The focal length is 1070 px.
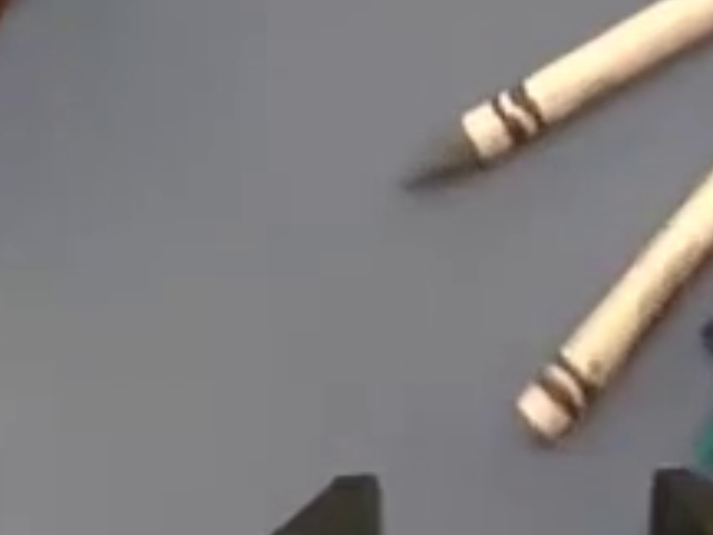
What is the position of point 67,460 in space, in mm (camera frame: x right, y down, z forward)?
(-55, 37, 208)

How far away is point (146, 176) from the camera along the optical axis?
211 mm

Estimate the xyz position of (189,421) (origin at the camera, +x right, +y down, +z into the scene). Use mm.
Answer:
(-30, 29, 199)

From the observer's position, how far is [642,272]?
0.543 feet

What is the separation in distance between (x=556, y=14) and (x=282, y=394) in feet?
0.27

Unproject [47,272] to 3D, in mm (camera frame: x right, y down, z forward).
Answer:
(-61, 1, 217)

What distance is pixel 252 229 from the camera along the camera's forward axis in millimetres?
200

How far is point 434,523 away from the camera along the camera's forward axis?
0.586 ft

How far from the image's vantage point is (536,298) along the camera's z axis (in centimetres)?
17.8

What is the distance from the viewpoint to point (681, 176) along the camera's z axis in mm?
172

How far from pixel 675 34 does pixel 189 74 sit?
0.09 m

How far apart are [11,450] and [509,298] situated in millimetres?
104

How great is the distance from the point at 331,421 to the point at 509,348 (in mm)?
34

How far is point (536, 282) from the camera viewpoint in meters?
0.18

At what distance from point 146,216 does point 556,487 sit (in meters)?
0.09

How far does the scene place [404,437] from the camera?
18.3 cm

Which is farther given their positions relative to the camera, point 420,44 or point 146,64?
point 146,64

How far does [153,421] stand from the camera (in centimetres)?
20.2

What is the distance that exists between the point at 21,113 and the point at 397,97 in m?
0.08
